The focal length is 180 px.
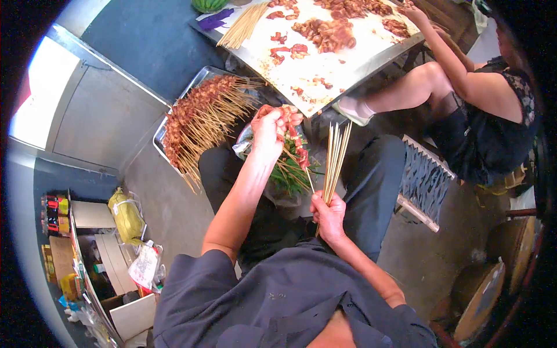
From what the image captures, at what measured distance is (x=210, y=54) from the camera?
0.756 m

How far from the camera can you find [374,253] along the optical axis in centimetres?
38.2

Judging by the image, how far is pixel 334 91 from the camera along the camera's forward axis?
35.6 cm

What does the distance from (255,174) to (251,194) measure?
0.042 meters

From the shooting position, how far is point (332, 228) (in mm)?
361

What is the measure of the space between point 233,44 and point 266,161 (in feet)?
1.349

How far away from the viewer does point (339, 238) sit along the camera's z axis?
0.362 metres

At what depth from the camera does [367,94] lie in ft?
1.873

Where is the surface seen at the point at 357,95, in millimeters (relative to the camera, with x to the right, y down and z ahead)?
(323, -335, 612)

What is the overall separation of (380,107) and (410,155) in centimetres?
21.3

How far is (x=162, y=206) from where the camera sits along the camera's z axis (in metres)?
1.012

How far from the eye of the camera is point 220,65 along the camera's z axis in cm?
81.8

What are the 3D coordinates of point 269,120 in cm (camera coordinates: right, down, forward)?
(-1.6, -11.2, 33.3)

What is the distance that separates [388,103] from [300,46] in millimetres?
383

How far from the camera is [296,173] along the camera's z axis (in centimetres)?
58.3

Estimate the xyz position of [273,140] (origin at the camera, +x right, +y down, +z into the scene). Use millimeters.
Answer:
(-9, -75, 345)
